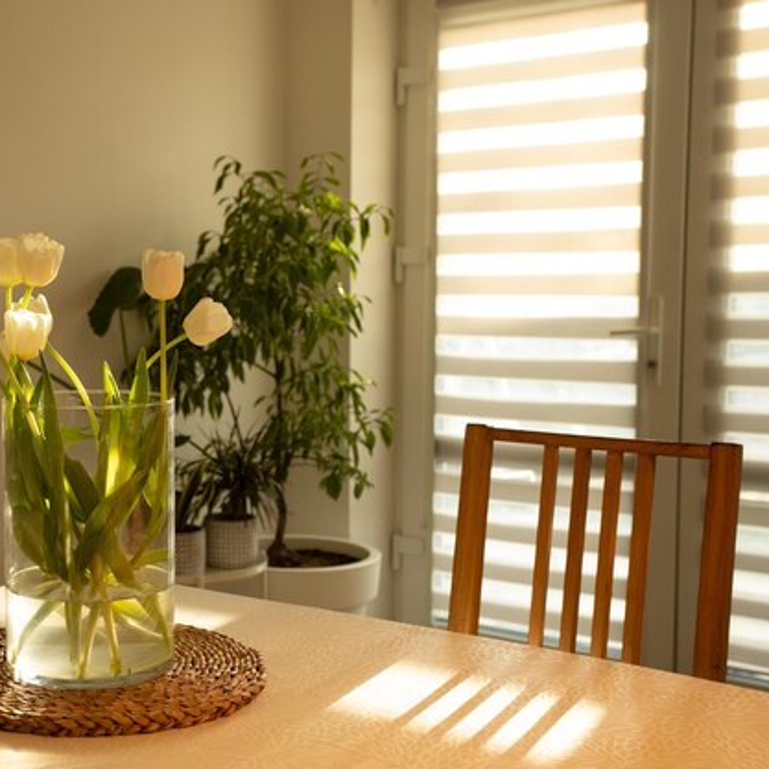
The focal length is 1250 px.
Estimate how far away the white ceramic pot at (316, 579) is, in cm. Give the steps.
Opposite edges: (267, 563), (380, 582)
Actual span ~ 33.6 cm
Span in pixels = sqrt((380 - 267)**2 + (582 - 563)**2) = 115 px
Depth = focal length * actual span / span in pixels = 1250 * 33.6 / 115 = 365.2 cm
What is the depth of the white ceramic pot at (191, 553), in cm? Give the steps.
Opposite edges: (190, 526), (190, 579)
Actual span ~ 14.5 cm
Span in pixels = 579 - 526 = 53 px
Depth = focal length * actual span / span in pixels = 1250 * 14.5 / 53 = 342.0 cm
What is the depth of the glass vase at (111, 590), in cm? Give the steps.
Opposite edges: (72, 394), (72, 685)
Actual span ~ 34.0 cm
Span in pixels = 685 - 394 = 291 px
Depth = focal length * actual span / span in pixels = 1250 * 34.0 / 291 = 146.0 cm
